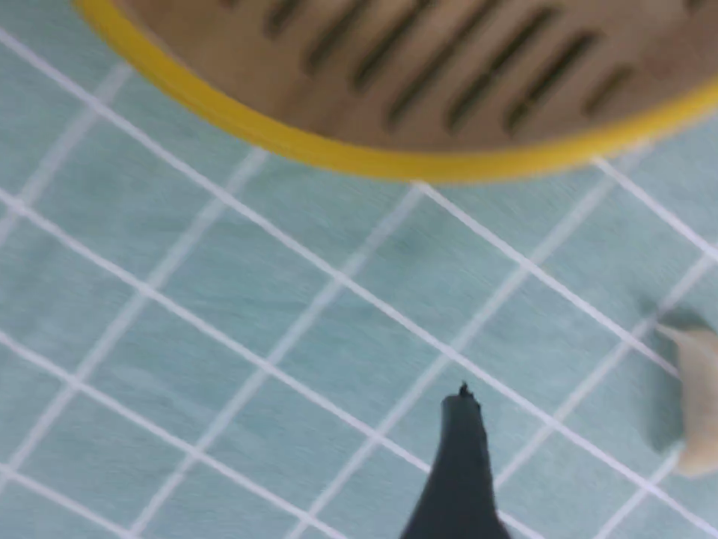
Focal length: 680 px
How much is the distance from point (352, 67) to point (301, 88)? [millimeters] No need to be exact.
Approx. 16 mm
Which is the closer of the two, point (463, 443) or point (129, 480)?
Point (463, 443)
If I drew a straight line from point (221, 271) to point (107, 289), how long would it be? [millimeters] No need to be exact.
Approx. 36 mm
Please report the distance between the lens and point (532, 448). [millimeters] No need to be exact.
Approx. 238 mm
